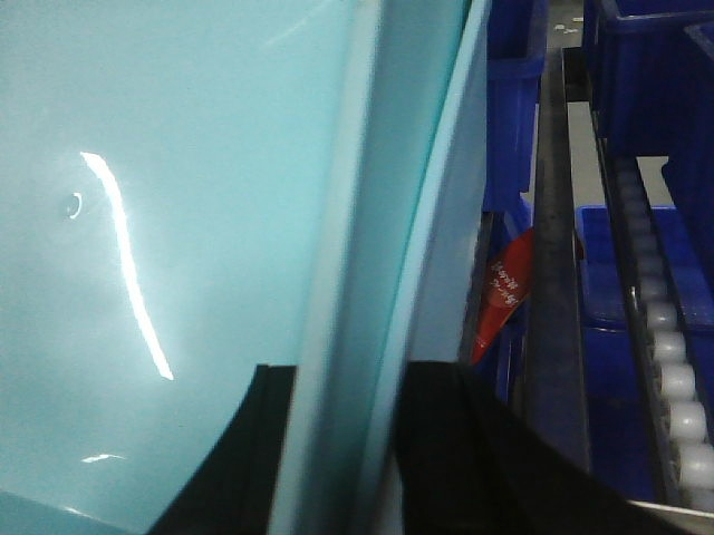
**Question:** distance camera the light-blue bin wall seen at (169, 168)
Answer in meters. Leave out the unit.
**Answer:** 0.205

**Question:** From the camera's viewpoint, is point (55, 437) closer in than point (549, 501)?
**Answer:** no

**Question:** At what distance from the camera does point (368, 349) appear, in meters? Leave out the unit.
**Answer:** 0.098

**Question:** What's the z-distance of point (279, 347) from the camera, in meters? Leave out the unit.
**Answer:** 0.182

**Question:** What's the depth to point (81, 399), in meters? Leave out the unit.
**Answer:** 0.213

**Question:** How much distance separates the camera from point (183, 346), in meters? Leave out the unit.
**Answer:** 0.194

**Question:** Give me the depth of point (32, 440). Answer in meters. Leave out the unit.
**Answer:** 0.222

